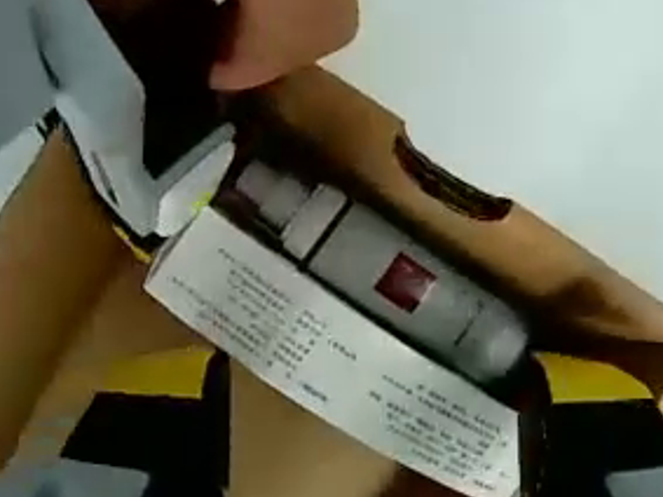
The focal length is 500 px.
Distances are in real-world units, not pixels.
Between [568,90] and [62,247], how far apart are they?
0.687ft

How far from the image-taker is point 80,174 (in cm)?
11.9

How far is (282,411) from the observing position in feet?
0.60

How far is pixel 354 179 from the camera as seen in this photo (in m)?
0.14

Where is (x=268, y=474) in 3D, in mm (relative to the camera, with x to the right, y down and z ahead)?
(-25, 92, 183)

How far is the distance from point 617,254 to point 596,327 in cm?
8.6

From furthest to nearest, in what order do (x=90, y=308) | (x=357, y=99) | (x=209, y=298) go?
(x=90, y=308), (x=209, y=298), (x=357, y=99)

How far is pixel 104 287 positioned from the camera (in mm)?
180

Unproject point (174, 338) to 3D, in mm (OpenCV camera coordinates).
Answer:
(-60, 37, 183)

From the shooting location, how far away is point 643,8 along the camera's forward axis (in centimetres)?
20.0

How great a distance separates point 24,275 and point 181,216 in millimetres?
57

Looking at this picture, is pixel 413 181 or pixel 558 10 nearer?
pixel 413 181

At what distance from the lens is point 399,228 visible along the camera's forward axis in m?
0.15

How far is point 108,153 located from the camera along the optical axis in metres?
0.08

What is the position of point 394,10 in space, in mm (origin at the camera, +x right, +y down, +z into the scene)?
(27, -101, 192)

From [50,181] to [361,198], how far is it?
0.09 metres

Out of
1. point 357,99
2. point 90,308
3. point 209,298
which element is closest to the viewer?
point 357,99

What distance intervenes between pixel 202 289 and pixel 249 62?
0.06m

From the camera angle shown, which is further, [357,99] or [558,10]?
[558,10]

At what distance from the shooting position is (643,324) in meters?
0.11

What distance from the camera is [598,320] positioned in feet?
0.40

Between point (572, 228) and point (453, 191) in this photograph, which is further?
point (572, 228)
